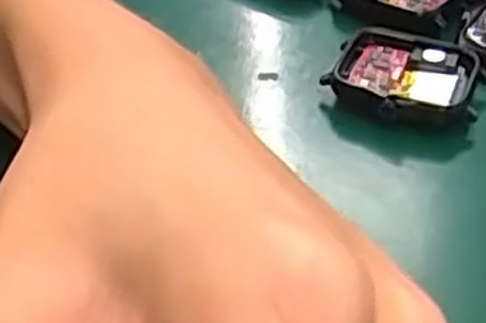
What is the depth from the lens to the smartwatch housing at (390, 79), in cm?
28.3
